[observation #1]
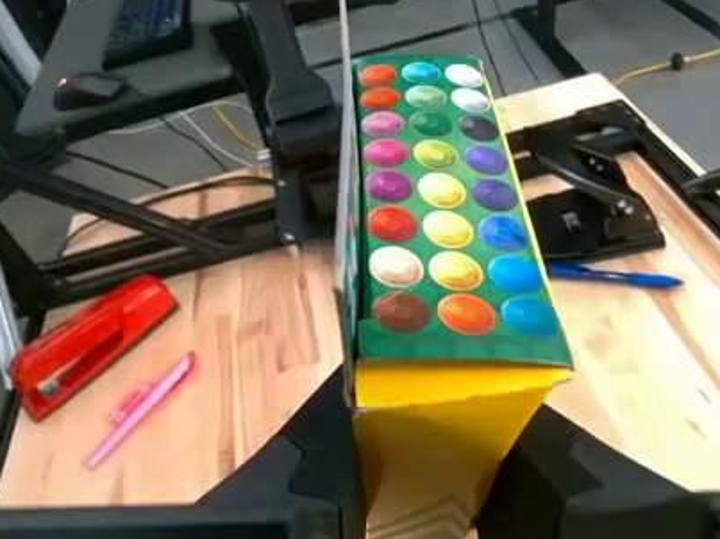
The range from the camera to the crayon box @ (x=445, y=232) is 0.08 metres.
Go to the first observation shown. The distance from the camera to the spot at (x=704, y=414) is 0.44 metres.
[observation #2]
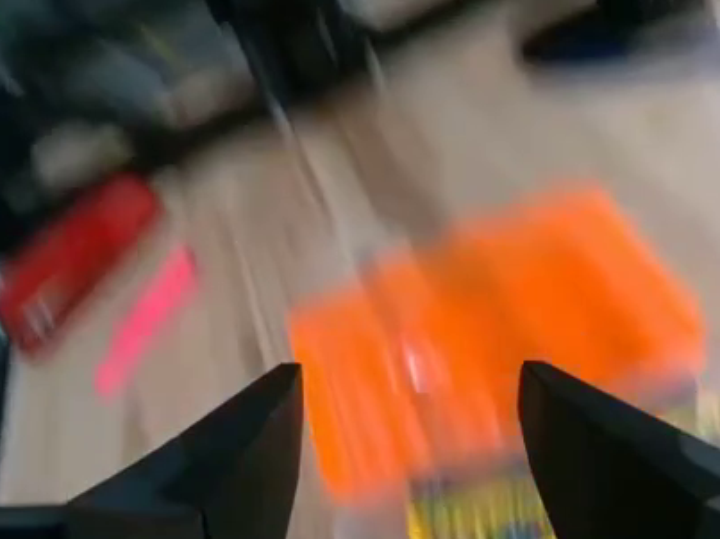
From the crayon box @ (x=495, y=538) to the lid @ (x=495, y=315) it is 0.14 metres.
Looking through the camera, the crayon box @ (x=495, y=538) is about 0.29 metres away.
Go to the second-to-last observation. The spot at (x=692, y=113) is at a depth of 2.05 metres.
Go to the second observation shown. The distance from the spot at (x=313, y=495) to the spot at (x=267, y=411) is 0.28 metres.
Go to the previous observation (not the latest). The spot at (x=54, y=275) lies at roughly 0.67 metres from the camera.
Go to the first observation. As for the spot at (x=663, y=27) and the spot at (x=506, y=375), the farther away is the spot at (x=663, y=27).
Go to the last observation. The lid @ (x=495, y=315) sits 0.37 metres from the camera.
